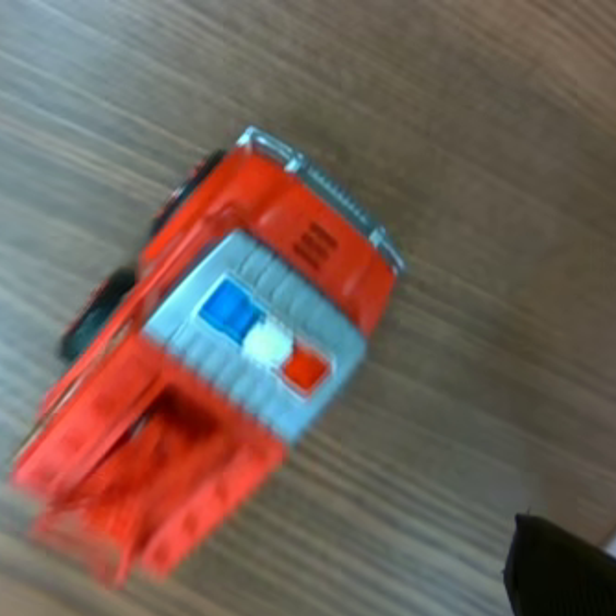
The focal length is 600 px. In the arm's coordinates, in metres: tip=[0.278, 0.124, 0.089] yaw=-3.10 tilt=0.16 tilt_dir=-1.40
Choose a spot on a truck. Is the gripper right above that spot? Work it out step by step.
Truck: at (224, 351)
Going straight down, the gripper lands at: (223, 460)
Error right in the image ≈ 0.000 m
Error up in the image ≈ 0.023 m
Image right, in the arm's axes = (cos(yaw), sin(yaw)) = (cos(-3.10), sin(-3.10)) = (-0.999, -0.042)
Image up, in the arm's axes = (-sin(yaw), cos(yaw)) = (0.042, -0.999)
Move = error right · image right + error up · image up = 0.000 · (-0.999, -0.042) + 0.023 · (0.042, -0.999) = (0.001, -0.023) m
New position = tip + move = (0.278, 0.124) + (0.001, -0.023) = (0.279, 0.101) m
Distance to move = √(0.001² + (-0.023)²) = 0.023 m
Lined up (within 0.02 m)? 0.023 ≥ 0.02, so no
